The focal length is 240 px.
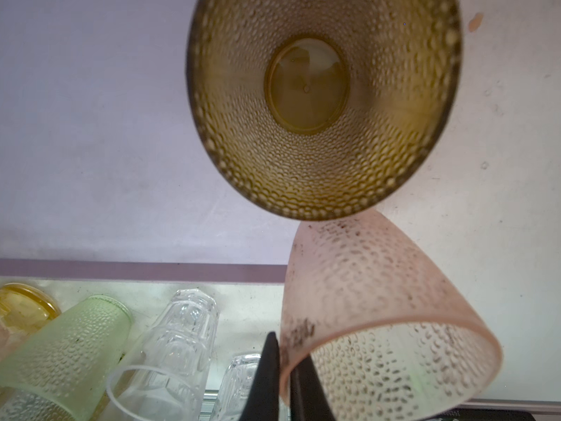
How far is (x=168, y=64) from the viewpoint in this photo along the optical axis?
135 millimetres

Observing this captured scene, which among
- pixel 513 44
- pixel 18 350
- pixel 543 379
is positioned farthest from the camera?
pixel 543 379

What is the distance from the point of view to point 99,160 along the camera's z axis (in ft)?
0.533

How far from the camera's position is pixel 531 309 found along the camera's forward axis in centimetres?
19.9

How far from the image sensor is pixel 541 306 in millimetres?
197

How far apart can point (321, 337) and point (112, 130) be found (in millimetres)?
168

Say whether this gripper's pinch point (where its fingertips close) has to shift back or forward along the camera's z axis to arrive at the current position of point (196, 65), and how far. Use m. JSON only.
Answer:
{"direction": "back", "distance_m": 0.030}

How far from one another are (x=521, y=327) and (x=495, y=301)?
4.4 cm

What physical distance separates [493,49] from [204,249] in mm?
217

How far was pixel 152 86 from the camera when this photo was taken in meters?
0.140

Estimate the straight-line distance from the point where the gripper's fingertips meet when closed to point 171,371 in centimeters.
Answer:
10.7

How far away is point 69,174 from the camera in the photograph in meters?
0.168

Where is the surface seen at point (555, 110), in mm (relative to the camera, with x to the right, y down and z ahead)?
(160, -54, 134)

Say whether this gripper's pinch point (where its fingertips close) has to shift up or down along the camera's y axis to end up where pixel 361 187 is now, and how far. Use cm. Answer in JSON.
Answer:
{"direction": "up", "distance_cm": 5.8}

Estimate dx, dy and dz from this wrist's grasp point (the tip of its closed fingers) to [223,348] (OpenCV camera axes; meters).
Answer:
(-0.063, 0.085, 0.154)

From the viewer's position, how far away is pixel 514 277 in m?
0.185

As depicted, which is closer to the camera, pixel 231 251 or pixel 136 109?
pixel 136 109

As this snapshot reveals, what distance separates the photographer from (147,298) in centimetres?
22.4

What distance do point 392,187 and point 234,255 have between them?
5.63 inches

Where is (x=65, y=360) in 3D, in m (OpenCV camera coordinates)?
(-0.153, 0.099, 0.170)

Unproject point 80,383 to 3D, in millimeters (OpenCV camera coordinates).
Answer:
(-142, 115, 170)

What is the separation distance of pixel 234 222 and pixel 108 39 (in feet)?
0.401

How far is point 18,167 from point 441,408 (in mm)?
285

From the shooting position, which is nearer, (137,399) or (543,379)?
(137,399)

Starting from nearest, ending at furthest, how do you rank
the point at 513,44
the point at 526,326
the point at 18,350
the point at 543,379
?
the point at 513,44, the point at 18,350, the point at 526,326, the point at 543,379

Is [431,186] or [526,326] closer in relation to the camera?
[431,186]

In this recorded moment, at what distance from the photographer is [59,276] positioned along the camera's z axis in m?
0.199
